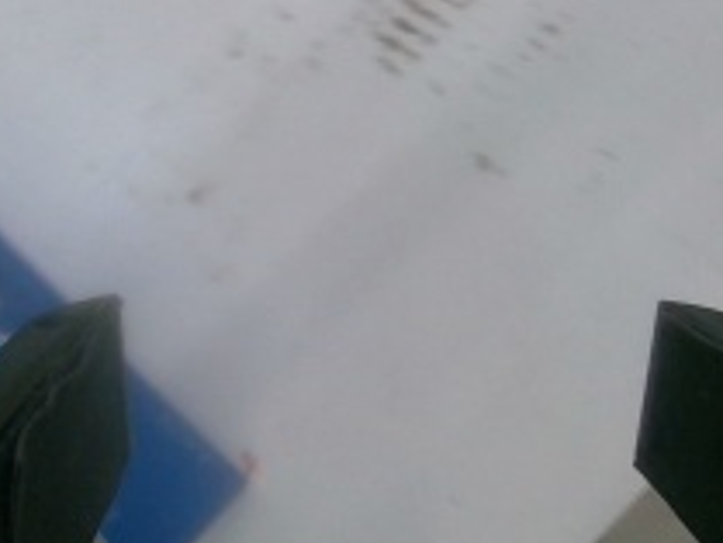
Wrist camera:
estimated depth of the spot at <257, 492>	36.5cm
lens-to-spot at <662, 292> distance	37.1cm
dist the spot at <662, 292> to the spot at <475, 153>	11.2cm
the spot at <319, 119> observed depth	38.1cm
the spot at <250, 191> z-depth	37.8cm
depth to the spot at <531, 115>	37.9cm
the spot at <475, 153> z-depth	37.8cm
